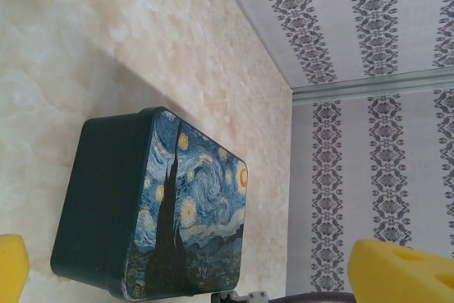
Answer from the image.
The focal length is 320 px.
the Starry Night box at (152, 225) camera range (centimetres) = 21
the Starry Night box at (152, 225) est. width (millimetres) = 127
